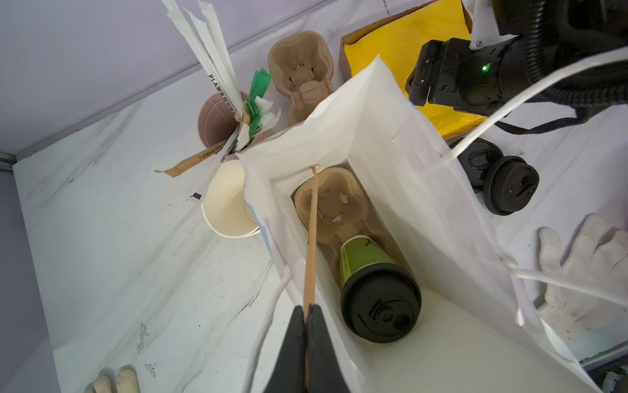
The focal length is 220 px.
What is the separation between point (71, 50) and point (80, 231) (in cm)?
30.6

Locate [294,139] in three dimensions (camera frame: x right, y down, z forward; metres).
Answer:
(-0.010, -0.035, 0.155)

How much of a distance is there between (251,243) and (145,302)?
0.221 metres

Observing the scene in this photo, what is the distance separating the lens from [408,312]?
233 millimetres

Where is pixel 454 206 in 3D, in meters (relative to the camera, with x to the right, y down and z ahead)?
(0.100, 0.008, 0.150)

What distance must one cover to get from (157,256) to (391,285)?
414mm

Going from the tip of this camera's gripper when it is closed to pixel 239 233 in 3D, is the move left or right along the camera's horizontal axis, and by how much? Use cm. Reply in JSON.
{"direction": "left", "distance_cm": 8.1}

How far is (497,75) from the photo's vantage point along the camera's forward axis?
20.4 centimetres

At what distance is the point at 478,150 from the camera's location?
356 millimetres

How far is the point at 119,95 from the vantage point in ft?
1.525

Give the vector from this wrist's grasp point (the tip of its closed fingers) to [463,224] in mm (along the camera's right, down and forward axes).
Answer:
(107, -31, 57)

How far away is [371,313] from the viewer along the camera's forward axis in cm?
23.3

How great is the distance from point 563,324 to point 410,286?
310 millimetres

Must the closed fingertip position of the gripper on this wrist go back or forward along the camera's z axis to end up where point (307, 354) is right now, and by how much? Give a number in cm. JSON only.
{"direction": "back", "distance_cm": 2.4}

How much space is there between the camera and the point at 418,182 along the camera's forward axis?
0.589ft

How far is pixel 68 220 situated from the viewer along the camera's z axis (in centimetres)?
44.1

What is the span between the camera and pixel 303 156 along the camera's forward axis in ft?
0.642

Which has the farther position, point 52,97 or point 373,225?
point 52,97

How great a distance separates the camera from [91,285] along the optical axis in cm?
42.0

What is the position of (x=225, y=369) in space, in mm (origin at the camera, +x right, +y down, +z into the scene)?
(-141, 283, 379)

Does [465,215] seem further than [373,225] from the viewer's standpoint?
No

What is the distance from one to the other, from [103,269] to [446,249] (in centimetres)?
56.9

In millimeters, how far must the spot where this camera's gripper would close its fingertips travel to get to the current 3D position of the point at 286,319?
326

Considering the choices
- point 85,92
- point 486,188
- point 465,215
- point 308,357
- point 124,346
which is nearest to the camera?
point 308,357

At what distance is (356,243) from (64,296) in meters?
0.558

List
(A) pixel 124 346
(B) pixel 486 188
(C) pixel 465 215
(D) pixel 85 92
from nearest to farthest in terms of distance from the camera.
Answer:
(C) pixel 465 215, (B) pixel 486 188, (A) pixel 124 346, (D) pixel 85 92
